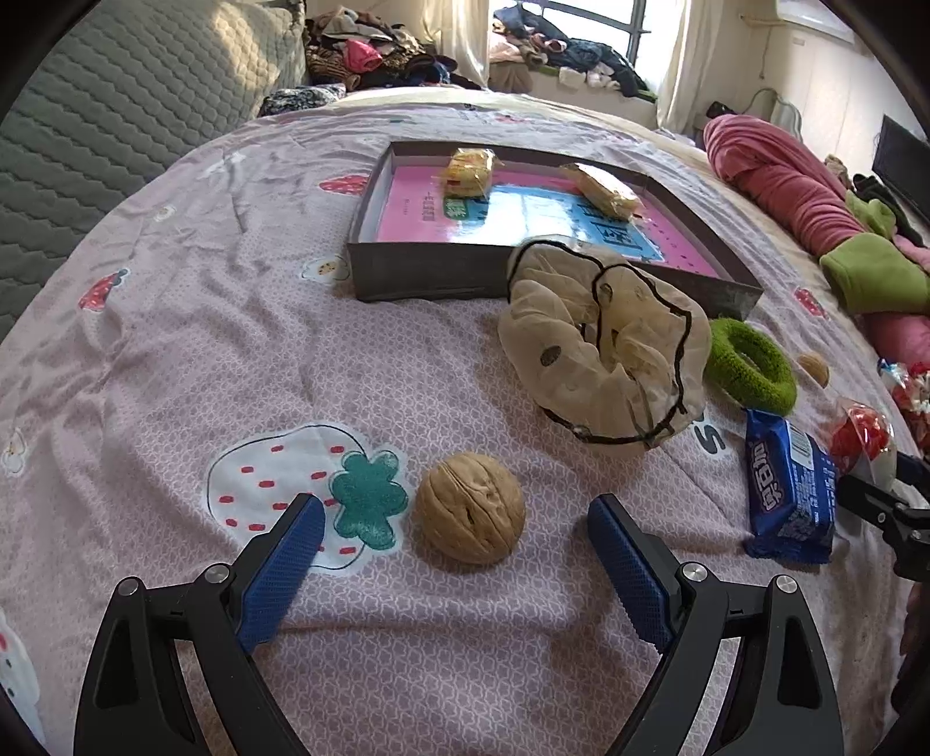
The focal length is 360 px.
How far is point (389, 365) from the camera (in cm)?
15.6
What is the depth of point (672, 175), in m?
0.450
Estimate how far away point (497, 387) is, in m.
0.153
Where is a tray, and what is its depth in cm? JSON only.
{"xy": [429, 274], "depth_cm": 18.4}
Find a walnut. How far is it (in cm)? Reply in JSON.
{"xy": [469, 515], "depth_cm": 9.7}
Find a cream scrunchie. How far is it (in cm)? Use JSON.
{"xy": [604, 355], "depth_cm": 13.5}
